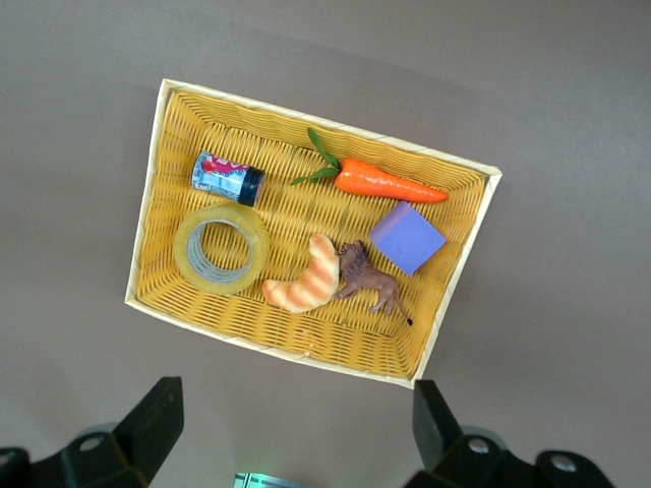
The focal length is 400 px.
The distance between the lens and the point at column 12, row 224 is 53.3 centimeters.
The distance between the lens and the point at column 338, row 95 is 48.2 centimeters.
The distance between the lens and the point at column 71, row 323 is 56.6 centimeters.
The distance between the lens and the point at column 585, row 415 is 57.0 centimeters.
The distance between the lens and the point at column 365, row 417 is 58.8 centimeters.
